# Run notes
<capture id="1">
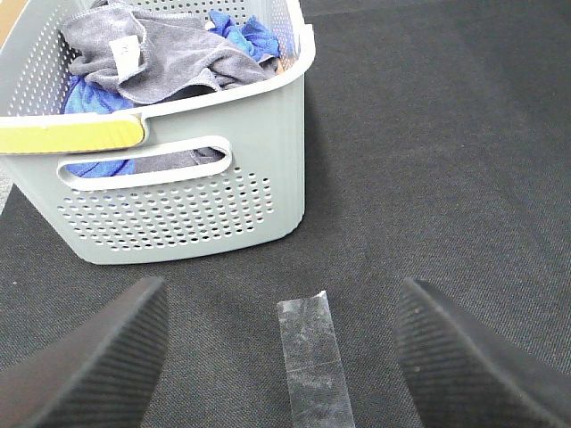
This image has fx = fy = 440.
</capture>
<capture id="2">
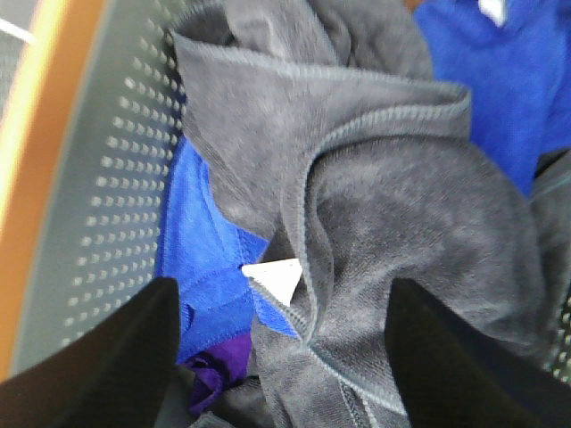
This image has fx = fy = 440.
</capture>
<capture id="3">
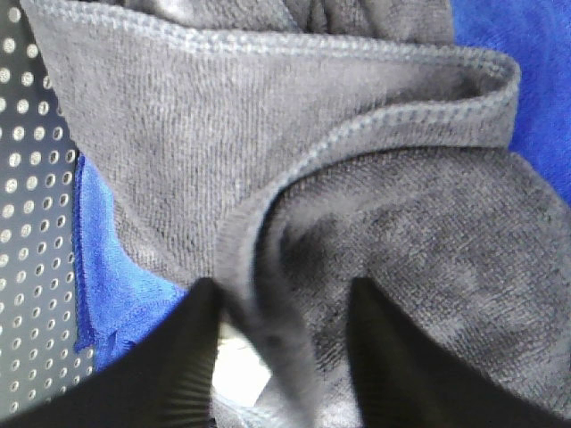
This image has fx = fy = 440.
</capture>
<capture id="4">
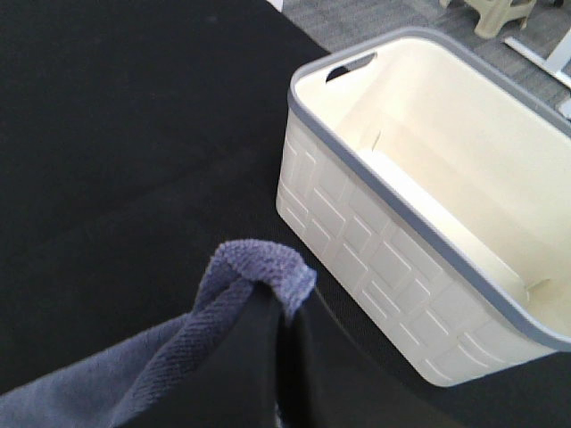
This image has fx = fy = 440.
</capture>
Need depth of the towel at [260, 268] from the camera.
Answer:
10.8 centimeters
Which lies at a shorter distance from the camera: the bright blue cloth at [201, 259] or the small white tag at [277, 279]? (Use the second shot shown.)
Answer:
the small white tag
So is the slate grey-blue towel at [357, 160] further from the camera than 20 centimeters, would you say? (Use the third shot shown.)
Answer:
no
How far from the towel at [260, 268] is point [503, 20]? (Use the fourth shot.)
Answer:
277.0 centimeters
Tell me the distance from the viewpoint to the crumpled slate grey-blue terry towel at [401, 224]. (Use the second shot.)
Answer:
20.8 centimeters
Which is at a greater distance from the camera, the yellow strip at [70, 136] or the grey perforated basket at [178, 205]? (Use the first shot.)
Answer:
the grey perforated basket
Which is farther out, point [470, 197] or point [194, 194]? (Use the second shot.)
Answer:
point [194, 194]
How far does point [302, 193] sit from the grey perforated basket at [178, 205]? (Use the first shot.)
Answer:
11.9 centimeters
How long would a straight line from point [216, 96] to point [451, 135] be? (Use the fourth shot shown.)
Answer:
36.5 centimeters
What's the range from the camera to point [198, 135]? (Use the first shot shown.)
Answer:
28.9 centimeters
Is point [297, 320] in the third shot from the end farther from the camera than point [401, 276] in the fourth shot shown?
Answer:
no
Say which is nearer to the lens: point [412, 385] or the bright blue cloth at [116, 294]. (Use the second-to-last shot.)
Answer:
point [412, 385]
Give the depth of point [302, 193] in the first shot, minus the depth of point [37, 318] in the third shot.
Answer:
21.0 centimeters
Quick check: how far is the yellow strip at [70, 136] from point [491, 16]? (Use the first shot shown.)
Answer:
64.3 centimeters
